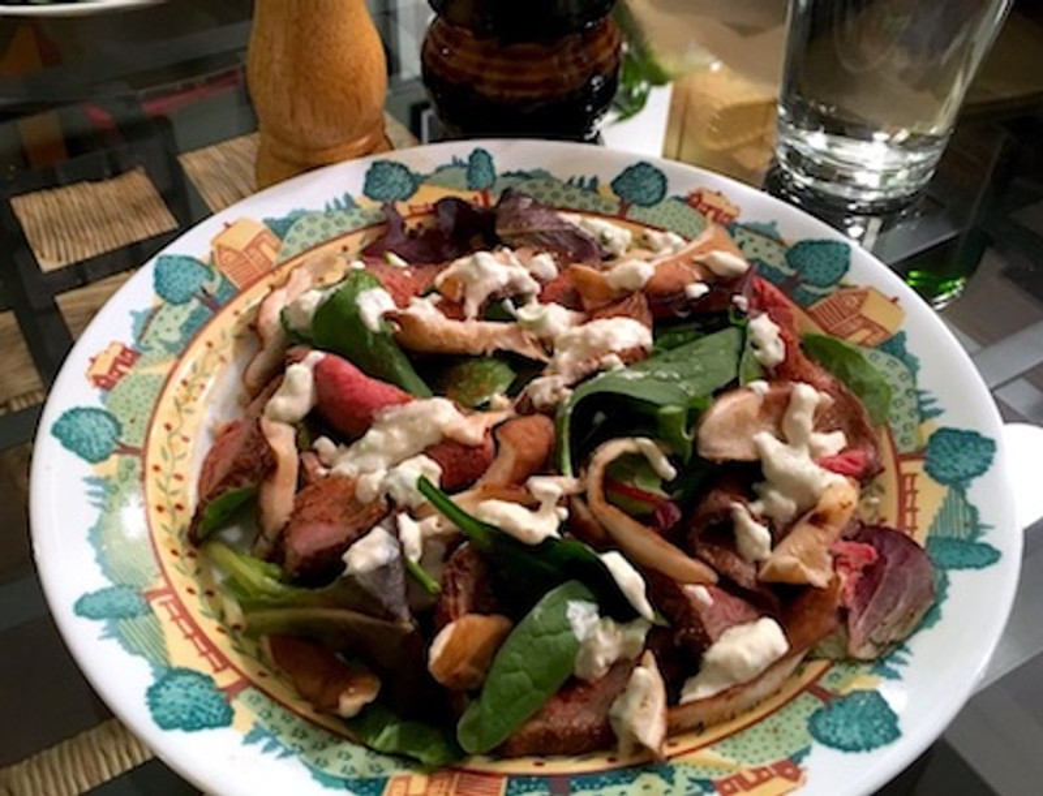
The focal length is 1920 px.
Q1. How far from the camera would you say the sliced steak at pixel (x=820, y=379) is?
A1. The camera is 542 mm from the sliced steak at pixel (x=820, y=379).

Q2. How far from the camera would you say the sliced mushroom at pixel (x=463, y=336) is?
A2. The camera is 539 mm from the sliced mushroom at pixel (x=463, y=336).

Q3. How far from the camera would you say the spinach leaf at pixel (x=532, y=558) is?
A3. The camera is 485 mm from the spinach leaf at pixel (x=532, y=558).

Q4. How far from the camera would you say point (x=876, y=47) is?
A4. The camera is 660 mm from point (x=876, y=47).

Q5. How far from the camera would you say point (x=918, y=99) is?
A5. The camera is 665 mm from point (x=918, y=99).

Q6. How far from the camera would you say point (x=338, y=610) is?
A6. The camera is 479 mm from point (x=338, y=610).

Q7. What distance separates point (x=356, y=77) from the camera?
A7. It's about 616 mm away.

